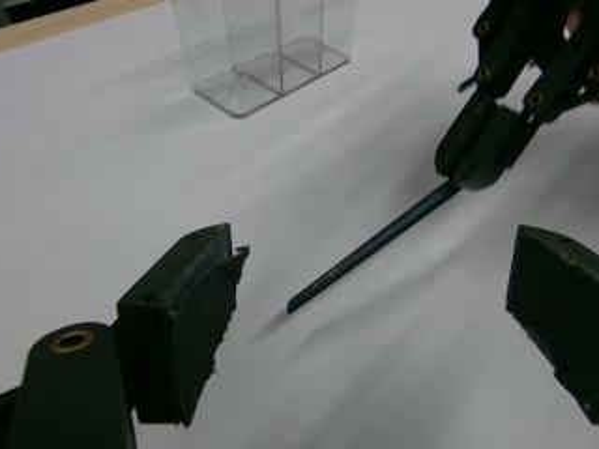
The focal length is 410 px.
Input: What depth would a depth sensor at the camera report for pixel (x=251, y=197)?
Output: approx. 0.247 m
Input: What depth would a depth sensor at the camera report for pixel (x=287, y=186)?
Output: approx. 0.253 m
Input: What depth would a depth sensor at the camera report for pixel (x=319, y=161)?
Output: approx. 0.268 m
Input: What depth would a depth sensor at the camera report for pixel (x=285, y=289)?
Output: approx. 0.206 m
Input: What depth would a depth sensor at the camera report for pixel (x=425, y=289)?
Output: approx. 0.204 m
